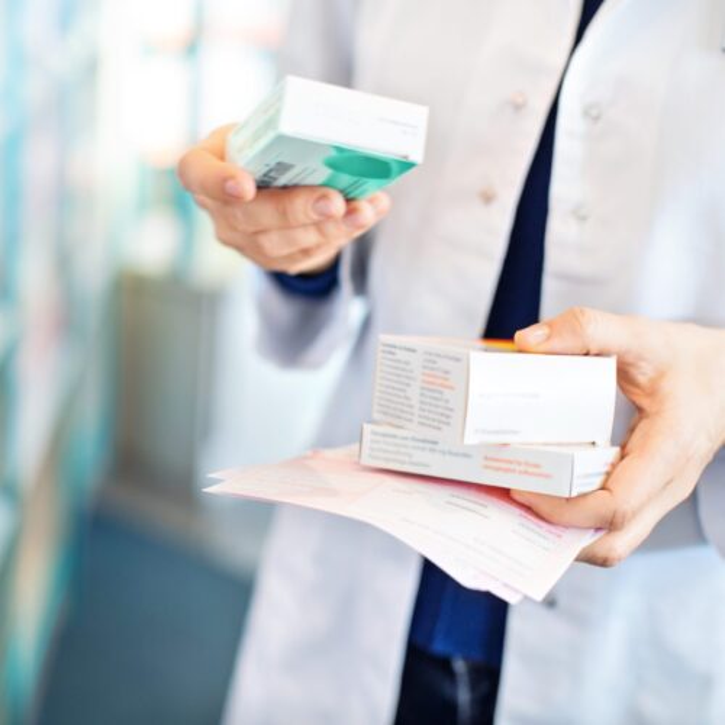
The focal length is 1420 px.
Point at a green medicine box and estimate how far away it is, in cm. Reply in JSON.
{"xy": [329, 138], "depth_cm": 54.8}
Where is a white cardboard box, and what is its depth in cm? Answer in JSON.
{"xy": [490, 461], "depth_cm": 57.5}
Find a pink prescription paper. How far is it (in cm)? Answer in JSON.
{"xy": [424, 518], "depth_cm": 56.2}
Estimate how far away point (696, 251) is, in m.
0.654
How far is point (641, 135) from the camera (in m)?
0.659
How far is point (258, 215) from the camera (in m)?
0.631
